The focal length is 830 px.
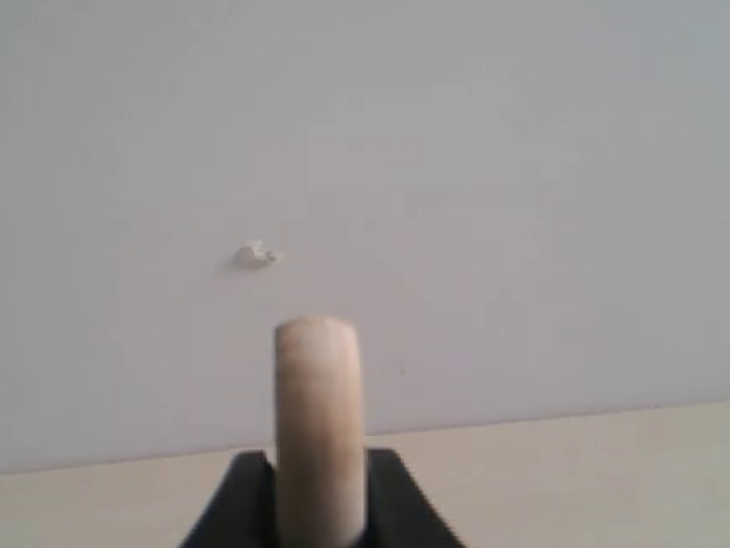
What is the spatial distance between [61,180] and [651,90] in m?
0.321

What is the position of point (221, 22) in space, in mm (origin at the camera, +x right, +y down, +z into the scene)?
(-72, -126, 420)

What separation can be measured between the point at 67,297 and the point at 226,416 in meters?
0.119

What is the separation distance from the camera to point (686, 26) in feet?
1.515

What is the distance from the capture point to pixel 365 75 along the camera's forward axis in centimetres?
44.2

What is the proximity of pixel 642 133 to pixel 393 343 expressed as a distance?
0.601 feet

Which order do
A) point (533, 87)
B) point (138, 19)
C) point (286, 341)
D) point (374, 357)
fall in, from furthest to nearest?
point (374, 357), point (533, 87), point (138, 19), point (286, 341)

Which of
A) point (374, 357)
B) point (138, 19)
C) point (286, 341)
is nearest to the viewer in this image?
point (286, 341)

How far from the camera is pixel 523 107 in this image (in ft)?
1.521

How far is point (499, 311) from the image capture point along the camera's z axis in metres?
0.508

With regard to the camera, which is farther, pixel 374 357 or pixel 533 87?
pixel 374 357

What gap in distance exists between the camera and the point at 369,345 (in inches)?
19.77

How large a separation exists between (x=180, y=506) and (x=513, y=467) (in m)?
0.191

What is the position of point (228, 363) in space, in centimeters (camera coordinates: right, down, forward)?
(-8.1, 5.3, 49.0)

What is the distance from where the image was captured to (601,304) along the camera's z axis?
1.696ft

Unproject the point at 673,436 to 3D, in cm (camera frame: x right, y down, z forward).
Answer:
(18.4, 9.8, 51.9)

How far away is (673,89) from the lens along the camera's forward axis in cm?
47.4

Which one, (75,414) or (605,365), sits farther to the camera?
(605,365)

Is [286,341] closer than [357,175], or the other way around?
[286,341]

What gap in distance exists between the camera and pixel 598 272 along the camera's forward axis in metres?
0.509

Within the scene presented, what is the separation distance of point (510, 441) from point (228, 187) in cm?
23.0

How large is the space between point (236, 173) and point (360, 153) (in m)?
0.068

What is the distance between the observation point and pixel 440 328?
50.6cm
